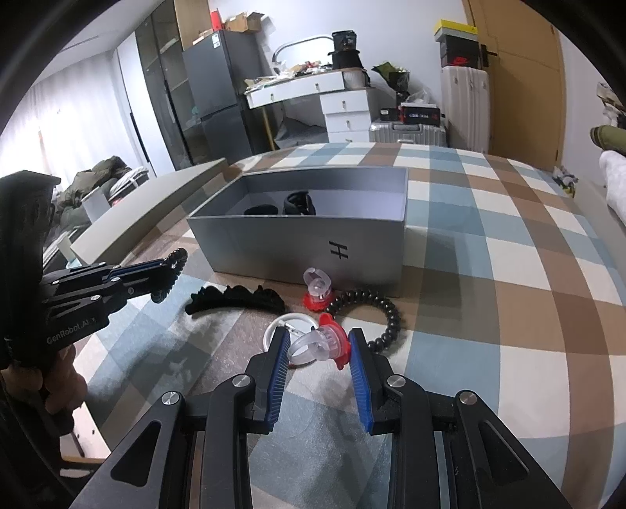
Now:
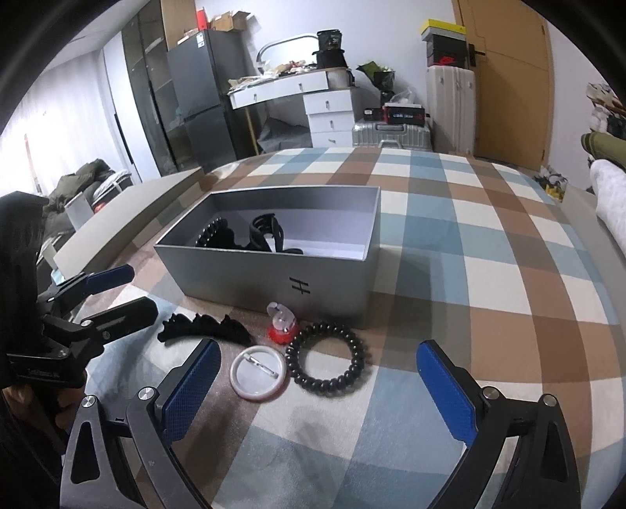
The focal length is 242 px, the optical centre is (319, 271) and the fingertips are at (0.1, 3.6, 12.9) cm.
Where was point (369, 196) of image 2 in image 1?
[398, 176]
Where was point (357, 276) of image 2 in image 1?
[397, 238]
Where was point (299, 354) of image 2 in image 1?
[335, 319]
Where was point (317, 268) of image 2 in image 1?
[358, 230]
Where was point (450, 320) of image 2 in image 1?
[477, 292]
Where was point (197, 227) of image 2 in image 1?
[229, 205]
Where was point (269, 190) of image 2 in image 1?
[303, 171]
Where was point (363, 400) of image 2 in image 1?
[400, 362]
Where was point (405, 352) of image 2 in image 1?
[438, 318]
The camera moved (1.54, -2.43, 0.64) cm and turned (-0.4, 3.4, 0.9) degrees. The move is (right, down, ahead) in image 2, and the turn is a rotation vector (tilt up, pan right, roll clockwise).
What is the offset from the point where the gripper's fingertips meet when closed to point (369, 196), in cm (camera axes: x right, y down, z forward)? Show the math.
Match in image 1: (398, 176)
Lens distortion: too large to triangulate
Depth by eye ≈ 19.9 cm
Right of the camera ≈ 4.3 cm
Down from the camera ≈ -6.5 cm
Offset = (right, down, depth) − fingertips = (4.3, -6.5, 19.9) − (0.1, 3.6, 12.9) = (4.2, -10.1, 7.0) cm
Would closing now pinch that exact spot? no
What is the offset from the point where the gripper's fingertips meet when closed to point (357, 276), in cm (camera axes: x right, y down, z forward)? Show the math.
Match in image 1: (397, 238)
Lens distortion: small
Corrected for the turn = (397, 238) rotated by (0.4, -3.4, -0.9) degrees = (381, 236)
Shift in y = 236 − 276 = -40 px
Pixels from centre = 236 − 271 = -35 px
Depth = (focal length × move down − pixels from centre × move ahead) ÷ shift = (242 × (-2.43) − (-35) × 0.64) ÷ (-40) = (-588.06 − (-22.4)) ÷ (-40) = -565.66 ÷ (-40) = 14.1 cm
Right of the camera = (x − centre x) × depth ÷ focal length = (357 − 319) × 14.1 ÷ 242 = 2.2 cm
Down from the camera = (y − centre y) × depth ÷ focal length = (276 − 271) × 14.1 ÷ 242 = 0.3 cm
Offset = (right, down, depth) − fingertips = (2.2, 0.3, 14.1) − (0.1, 3.6, 12.9) = (2.1, -3.3, 1.2) cm
Would closing now pinch that exact spot? no
